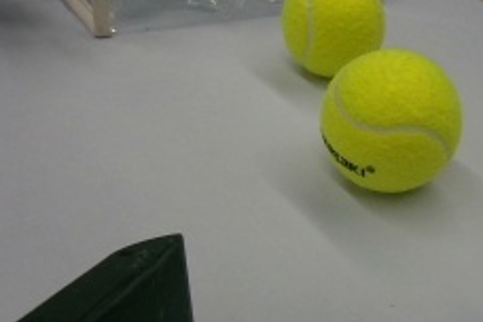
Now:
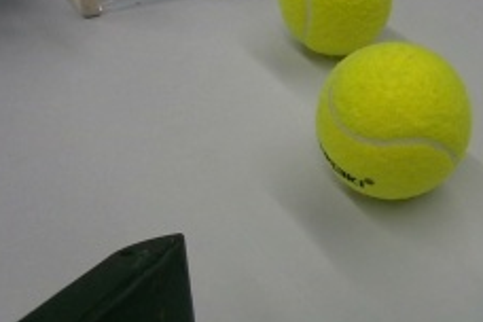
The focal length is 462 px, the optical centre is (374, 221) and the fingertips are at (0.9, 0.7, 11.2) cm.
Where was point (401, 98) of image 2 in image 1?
[402, 91]
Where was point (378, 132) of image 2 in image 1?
[381, 120]
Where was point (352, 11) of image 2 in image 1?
[350, 35]
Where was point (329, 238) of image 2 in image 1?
[331, 225]
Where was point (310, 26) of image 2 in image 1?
[311, 47]
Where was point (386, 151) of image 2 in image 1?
[387, 138]
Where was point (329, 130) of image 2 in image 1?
[334, 121]
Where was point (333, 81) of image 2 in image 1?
[339, 79]
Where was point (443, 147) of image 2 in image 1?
[439, 138]
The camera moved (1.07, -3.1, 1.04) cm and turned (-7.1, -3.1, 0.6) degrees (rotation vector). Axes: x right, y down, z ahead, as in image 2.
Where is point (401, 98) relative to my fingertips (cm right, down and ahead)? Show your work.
Same point in image 1: (402, 91)
Lens distortion: small
With the camera's turn undone = (402, 91) rotated by (7.1, 3.1, -0.6) degrees = (427, 25)
Shift in y = 25 - 98 = -73 px
Pixels from centre = 25 - 221 = -196 px
Depth = (focal length * move down - pixels from centre * move ahead) / shift = (462 * (-3.1) - (-196) * 1.04) / (-73) = (-1432.2 - (-203.84)) / (-73) = -1228.36 / (-73) = 16.8 cm
Right of the camera = (x - centre x) * depth / focal length = (401 - 374) * 16.8 / 462 = 1.0 cm
Down from the camera = (y - centre y) * depth / focal length = (98 - 221) * 16.8 / 462 = -4.5 cm
Offset = (right, down, depth) - fingertips = (1.0, -4.5, 16.8) - (0.9, 0.7, 11.2) = (0.1, -5.2, 5.6) cm
Would closing now pinch that exact spot? no
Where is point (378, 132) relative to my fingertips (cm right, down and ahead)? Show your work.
Same point in image 1: (381, 120)
Lens distortion: small
With the camera's turn undone = (381, 120) rotated by (7.1, 3.1, -0.6) degrees = (405, 57)
Shift in y = 57 - 132 = -75 px
Pixels from centre = 57 - 221 = -164 px
Depth = (focal length * move down - pixels from centre * move ahead) / shift = (462 * (-3.1) - (-164) * 1.04) / (-75) = (-1432.2 - (-170.56)) / (-75) = -1261.64 / (-75) = 16.8 cm
Right of the camera = (x - centre x) * depth / focal length = (378 - 374) * 16.8 / 462 = 0.1 cm
Down from the camera = (y - centre y) * depth / focal length = (132 - 221) * 16.8 / 462 = -3.2 cm
Offset = (right, down, depth) - fingertips = (0.1, -3.2, 16.8) - (0.9, 0.7, 11.2) = (-0.8, -3.9, 5.6) cm
Would closing now pinch that exact spot? no
